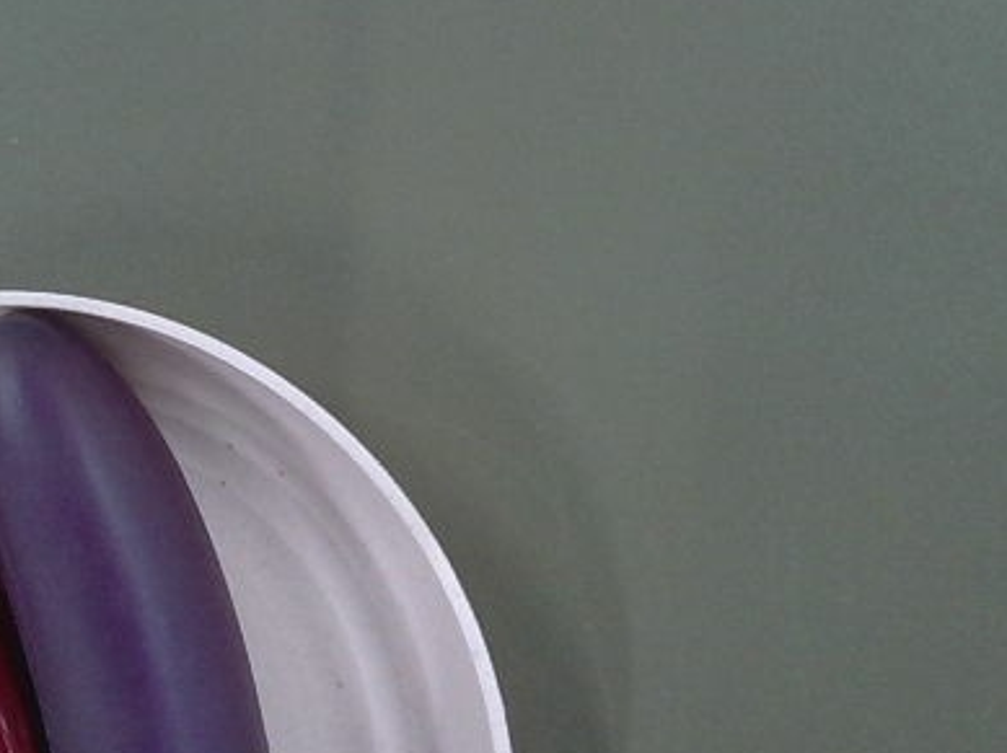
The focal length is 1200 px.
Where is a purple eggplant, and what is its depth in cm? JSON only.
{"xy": [117, 601], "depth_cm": 21.6}
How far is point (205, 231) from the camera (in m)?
0.26
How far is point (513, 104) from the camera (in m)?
0.25
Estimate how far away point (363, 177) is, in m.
0.26
